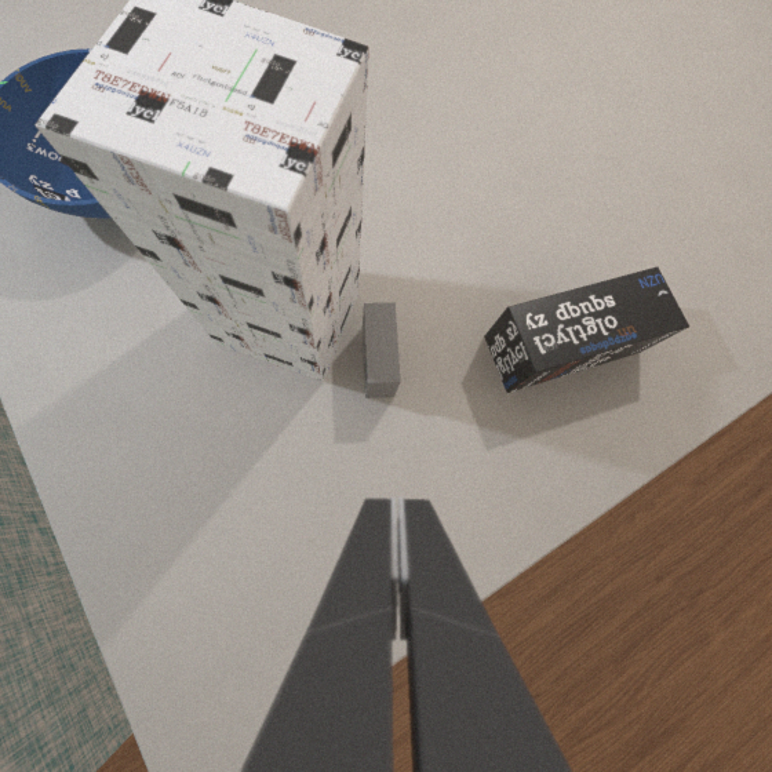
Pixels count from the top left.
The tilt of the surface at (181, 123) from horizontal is 0 degrees.
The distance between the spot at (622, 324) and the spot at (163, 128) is 305 millimeters.
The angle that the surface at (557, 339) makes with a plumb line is 90 degrees.
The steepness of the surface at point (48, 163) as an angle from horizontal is 50 degrees.
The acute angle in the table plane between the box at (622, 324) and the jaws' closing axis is 19 degrees.
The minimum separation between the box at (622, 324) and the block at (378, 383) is 81 millimeters.
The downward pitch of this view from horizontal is 74 degrees.
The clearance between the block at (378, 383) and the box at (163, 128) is 13 millimeters.
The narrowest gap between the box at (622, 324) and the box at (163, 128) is 114 millimeters.
